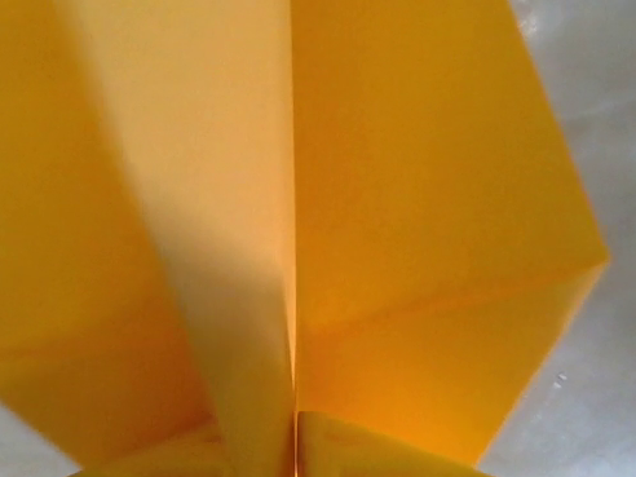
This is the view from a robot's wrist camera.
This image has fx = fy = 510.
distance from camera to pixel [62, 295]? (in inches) about 3.3 inches
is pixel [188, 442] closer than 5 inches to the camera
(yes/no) yes
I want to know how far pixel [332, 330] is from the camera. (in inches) about 3.7 inches
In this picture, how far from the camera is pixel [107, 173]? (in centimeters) about 8.3 centimeters
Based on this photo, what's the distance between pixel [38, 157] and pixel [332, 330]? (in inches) about 2.3 inches
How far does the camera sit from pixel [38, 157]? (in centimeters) about 8.1 centimeters
